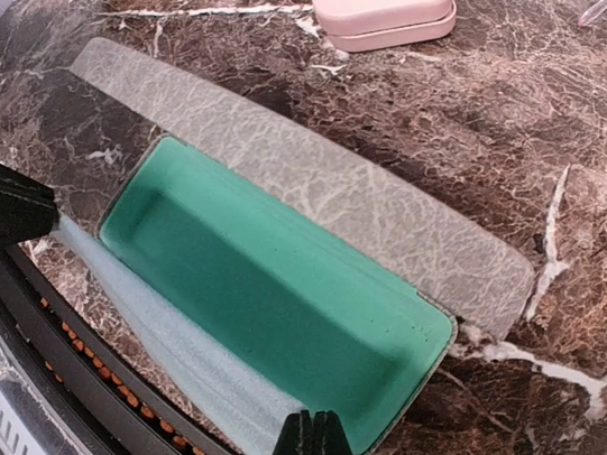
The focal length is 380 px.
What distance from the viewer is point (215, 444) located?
0.490 ft

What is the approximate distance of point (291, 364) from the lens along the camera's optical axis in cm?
14.9

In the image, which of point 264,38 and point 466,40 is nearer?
point 466,40

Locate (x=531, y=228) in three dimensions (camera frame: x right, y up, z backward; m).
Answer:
(0.095, 0.000, -0.141)

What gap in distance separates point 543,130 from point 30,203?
20.6 cm

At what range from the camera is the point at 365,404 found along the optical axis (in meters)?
0.138

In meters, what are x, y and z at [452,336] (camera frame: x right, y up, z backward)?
(0.052, -0.038, -0.123)

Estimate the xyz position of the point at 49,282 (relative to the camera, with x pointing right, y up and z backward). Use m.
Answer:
(-0.153, -0.033, -0.196)

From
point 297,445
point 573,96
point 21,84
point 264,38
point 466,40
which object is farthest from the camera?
point 21,84

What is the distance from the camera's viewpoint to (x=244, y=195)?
17.4cm

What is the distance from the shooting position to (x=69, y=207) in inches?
8.12

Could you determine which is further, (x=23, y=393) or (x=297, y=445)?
(x=23, y=393)

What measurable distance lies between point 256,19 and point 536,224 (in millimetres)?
189

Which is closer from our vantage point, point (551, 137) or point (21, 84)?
point (551, 137)

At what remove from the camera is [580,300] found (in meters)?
0.128

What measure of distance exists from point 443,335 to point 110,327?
158 mm

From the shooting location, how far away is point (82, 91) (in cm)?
23.4

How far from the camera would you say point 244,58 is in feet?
0.659

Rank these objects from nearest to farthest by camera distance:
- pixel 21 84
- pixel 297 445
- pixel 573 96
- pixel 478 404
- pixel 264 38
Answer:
1. pixel 297 445
2. pixel 478 404
3. pixel 573 96
4. pixel 264 38
5. pixel 21 84

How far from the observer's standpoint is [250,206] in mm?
172

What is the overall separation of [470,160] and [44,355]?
9.92 inches

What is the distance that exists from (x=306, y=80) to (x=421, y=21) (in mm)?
64

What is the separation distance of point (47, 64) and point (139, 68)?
0.837 feet
